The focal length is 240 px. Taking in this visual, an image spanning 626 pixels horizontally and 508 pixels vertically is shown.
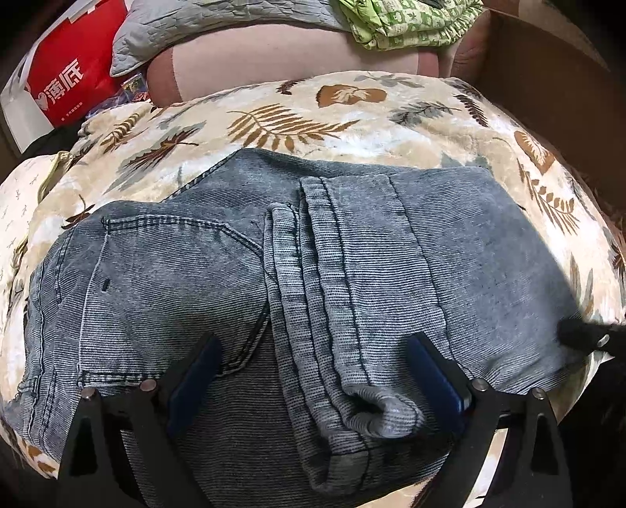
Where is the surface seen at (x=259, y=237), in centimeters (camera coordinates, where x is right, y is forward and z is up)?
(-3.2, 14.4, 1.9)

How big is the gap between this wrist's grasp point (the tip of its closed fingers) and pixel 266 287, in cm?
3.5

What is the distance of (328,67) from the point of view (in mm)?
421

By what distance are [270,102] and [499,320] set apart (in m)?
0.386

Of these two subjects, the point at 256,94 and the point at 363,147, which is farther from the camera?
the point at 256,94

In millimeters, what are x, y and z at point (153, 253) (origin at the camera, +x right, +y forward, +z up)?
(-100, 127, 9)

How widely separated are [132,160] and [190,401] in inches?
13.48

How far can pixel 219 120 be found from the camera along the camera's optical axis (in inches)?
10.97

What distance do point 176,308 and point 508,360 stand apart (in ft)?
0.609

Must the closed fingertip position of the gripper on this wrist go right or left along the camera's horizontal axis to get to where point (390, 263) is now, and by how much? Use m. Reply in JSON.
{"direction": "right", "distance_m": 0.043}

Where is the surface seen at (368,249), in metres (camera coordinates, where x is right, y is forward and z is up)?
(0.031, 0.128, 0.010)

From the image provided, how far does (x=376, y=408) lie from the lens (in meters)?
0.082

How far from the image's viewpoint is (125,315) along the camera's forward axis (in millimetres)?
105

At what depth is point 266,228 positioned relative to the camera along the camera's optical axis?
14.5 centimetres

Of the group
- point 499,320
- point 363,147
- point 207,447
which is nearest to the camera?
point 207,447

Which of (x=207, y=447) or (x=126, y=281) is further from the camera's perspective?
(x=126, y=281)

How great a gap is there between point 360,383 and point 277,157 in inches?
6.60

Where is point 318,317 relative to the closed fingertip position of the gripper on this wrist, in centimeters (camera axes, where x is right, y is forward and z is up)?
(0.3, -2.0, 1.2)

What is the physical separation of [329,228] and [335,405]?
92mm

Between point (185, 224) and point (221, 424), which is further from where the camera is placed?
point (185, 224)

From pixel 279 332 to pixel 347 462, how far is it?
68 mm

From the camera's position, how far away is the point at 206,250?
0.453 feet

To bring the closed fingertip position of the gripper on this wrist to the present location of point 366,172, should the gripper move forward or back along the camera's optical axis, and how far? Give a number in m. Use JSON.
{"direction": "forward", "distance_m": 0.040}

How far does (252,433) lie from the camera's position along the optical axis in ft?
0.279

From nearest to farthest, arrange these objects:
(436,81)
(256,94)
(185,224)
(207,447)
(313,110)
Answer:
(207,447)
(185,224)
(313,110)
(256,94)
(436,81)

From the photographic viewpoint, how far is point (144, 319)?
0.358ft

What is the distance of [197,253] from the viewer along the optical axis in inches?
5.35
